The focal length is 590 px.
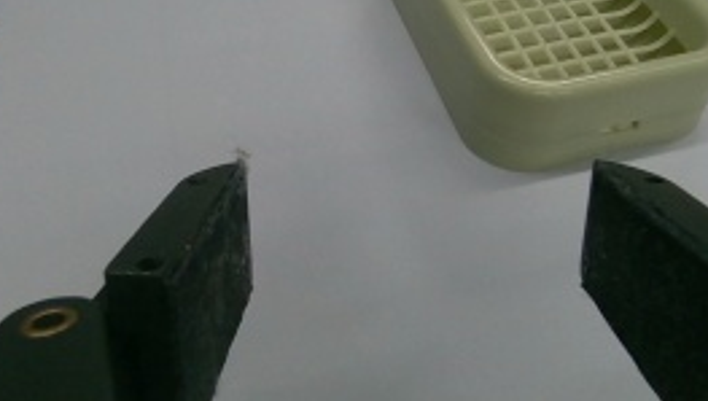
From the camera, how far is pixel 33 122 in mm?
203

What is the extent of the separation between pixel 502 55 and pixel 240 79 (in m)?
0.09

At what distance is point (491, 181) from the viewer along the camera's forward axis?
184 mm

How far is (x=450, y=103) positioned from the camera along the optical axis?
0.636ft

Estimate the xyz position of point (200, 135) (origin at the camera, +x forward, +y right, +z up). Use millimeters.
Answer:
(197, -52, 22)

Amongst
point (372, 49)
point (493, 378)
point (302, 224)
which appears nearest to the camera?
point (493, 378)

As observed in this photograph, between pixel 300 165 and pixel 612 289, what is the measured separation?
115 mm

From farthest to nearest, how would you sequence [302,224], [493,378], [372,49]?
[372,49]
[302,224]
[493,378]

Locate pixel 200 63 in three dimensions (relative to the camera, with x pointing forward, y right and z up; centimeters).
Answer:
(21.9, -5.8, 5.2)

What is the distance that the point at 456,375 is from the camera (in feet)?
0.49

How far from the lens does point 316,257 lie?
170 mm

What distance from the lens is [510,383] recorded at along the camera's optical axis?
14.8 centimetres

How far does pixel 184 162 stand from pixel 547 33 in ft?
0.42

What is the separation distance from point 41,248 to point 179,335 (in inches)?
4.89

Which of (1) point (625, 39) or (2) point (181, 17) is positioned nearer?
(1) point (625, 39)

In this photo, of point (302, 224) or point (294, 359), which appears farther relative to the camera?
point (302, 224)

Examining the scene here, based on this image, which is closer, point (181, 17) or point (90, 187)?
point (90, 187)

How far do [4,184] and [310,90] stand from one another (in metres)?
0.10

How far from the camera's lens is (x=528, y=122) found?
0.17 metres

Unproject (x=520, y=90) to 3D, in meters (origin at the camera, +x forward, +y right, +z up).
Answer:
(0.164, 0.047, 0.031)

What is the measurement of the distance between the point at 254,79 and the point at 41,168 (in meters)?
0.08

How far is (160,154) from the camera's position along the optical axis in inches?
7.60

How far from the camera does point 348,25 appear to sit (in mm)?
230
